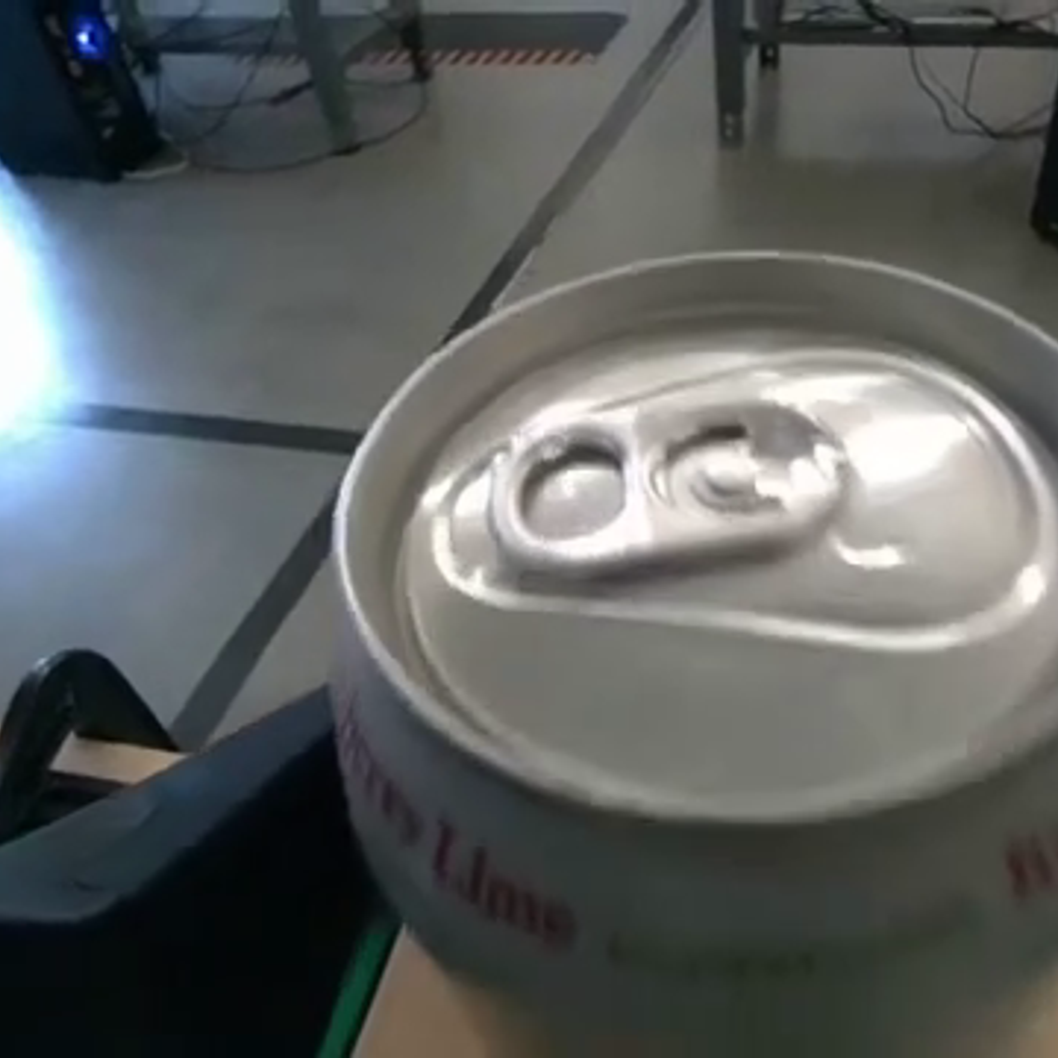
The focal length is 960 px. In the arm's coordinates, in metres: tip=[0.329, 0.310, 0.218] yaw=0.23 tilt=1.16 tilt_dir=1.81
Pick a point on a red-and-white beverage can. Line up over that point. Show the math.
Red-and-white beverage can: at (745, 559)
Spot straight below the gripper: (734, 705)
Offset right in the picture: about -0.001 m
Offset up in the picture: about -0.013 m, after correcting for the viewing angle (in raw pixels, the point is above the landing spot)
Picture right, in the arm's axes = (cos(yaw), sin(yaw)) = (cos(0.23), sin(0.23)) = (0.974, 0.228)
Picture up, in the arm's axes = (-sin(yaw), cos(yaw)) = (-0.228, 0.974)
Move = offset right * picture right + offset up * picture up = -0.001 * (0.974, 0.228) + (-0.013) * (-0.228, 0.974) = (0.002, -0.013) m
Goal = tip + move = (0.329, 0.310) + (0.002, -0.013) = (0.331, 0.297) m
Length of the move = sqrt(0.002^2 + (-0.013)^2) = 0.013 m
Lined up already (within 0.02 m)? 0.013 < 0.02, so yes
